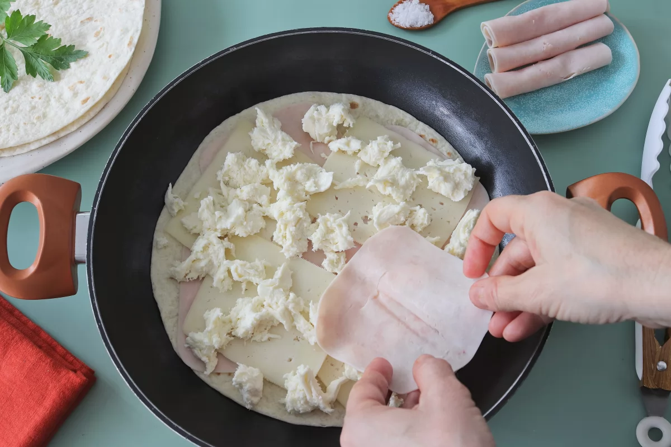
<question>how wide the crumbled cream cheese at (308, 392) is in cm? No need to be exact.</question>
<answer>Looks like 3 cm.</answer>
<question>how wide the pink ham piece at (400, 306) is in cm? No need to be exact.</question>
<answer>Looks like 10 cm.</answer>
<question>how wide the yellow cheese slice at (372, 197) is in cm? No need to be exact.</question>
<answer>Looks like 9 cm.</answer>
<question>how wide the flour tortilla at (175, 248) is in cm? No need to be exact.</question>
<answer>Looks like 20 cm.</answer>
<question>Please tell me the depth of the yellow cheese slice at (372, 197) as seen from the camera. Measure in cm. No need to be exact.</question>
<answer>Its depth is about 39 cm.</answer>
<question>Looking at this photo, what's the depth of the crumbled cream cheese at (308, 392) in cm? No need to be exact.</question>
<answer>That's 35 cm.</answer>
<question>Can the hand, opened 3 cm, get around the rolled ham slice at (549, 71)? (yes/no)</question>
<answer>yes</answer>
